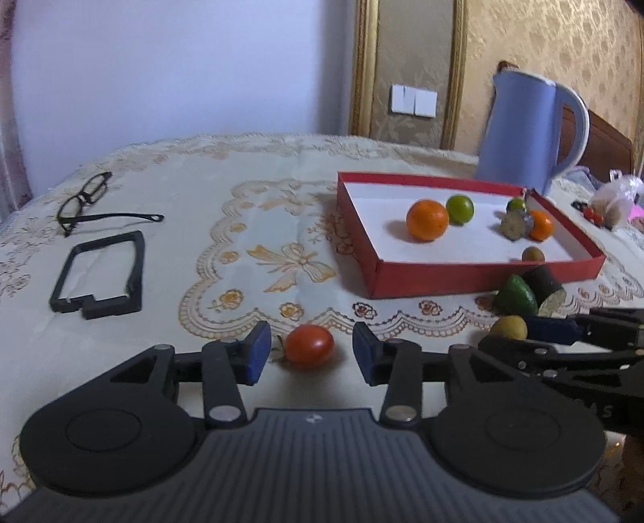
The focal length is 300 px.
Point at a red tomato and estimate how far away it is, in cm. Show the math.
Position in the image: (309, 345)
Edges: (283, 346), (334, 346)
Span in pixels = 334 − 283 = 51 px
Real span ≈ 2.8 cm
Depth = focal length × real span ÷ span in pixels = 300 × 2.8 ÷ 51 = 16.5 cm
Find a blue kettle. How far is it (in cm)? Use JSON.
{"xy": [527, 129], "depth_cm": 36.9}
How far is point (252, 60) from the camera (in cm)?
77.0
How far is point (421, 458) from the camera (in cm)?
4.6
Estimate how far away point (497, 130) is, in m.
0.420
